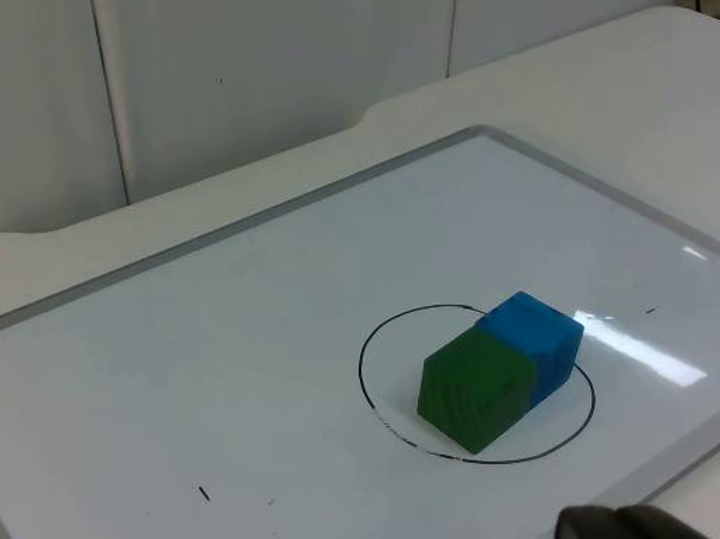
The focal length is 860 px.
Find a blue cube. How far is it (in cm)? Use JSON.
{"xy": [537, 336], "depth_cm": 52.8}
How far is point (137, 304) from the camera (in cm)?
65.3
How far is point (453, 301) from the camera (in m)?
0.639
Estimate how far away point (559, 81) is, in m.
0.934
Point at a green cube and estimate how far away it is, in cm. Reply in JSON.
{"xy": [472, 390], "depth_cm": 50.1}
